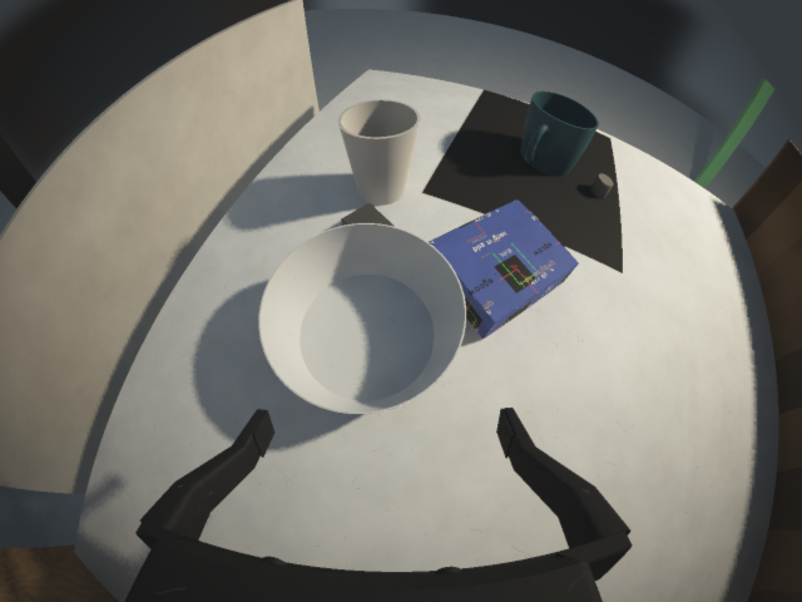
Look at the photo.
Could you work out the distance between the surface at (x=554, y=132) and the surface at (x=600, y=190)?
4.3 inches
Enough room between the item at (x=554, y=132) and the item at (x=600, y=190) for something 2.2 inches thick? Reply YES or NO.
NO
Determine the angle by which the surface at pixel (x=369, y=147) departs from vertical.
7 degrees
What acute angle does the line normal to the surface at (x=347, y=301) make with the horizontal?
90 degrees
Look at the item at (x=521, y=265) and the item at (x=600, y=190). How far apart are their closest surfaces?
6.4 inches
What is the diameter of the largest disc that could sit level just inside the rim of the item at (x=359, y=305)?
5.9 inches
